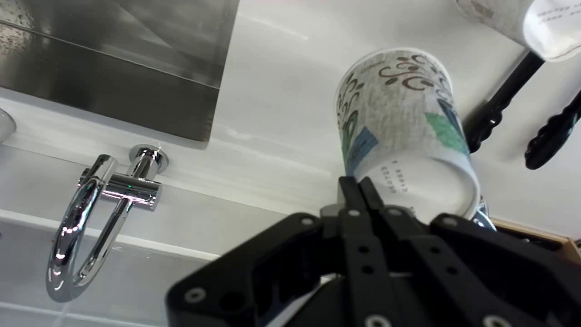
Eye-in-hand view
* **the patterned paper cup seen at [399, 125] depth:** 15.9 cm
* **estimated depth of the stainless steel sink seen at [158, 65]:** 40.5 cm
